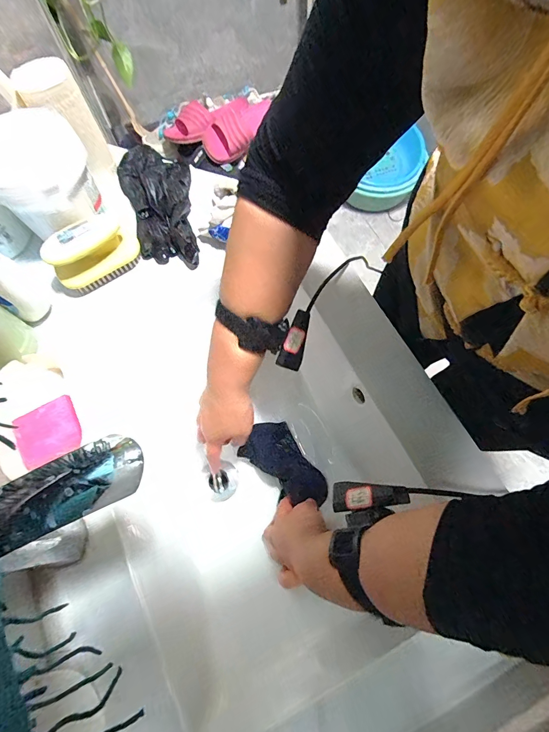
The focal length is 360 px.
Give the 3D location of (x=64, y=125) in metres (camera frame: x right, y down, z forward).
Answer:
(-0.279, -0.319, 0.475)

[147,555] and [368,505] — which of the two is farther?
[147,555]

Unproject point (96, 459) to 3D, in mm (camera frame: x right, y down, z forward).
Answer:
(-128, 67, 255)

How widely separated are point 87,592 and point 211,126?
1008 millimetres

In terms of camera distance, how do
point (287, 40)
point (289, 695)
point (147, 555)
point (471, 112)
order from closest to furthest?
point (471, 112)
point (289, 695)
point (147, 555)
point (287, 40)

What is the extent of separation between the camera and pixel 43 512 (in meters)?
0.24

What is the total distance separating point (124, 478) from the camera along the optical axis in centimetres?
25.4

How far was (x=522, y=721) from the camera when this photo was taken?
0.917 ft

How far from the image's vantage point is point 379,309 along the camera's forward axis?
1.563 feet

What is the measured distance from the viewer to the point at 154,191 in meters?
0.53

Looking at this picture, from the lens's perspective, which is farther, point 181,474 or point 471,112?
point 181,474

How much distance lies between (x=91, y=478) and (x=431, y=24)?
1.054 feet

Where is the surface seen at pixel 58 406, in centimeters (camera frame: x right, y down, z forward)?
(-24.9, 4.7, 41.1)

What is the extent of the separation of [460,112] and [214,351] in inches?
11.85

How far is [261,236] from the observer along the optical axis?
0.33m

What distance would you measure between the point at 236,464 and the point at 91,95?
3.650 feet

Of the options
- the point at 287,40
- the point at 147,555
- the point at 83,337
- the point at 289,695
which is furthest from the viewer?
the point at 287,40

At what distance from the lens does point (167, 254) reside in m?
0.51

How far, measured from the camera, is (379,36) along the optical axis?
25.4 centimetres

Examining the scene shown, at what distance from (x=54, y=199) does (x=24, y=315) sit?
150 mm

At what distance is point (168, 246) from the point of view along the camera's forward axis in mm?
510

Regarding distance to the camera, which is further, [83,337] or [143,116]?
[143,116]

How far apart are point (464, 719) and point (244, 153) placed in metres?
1.12
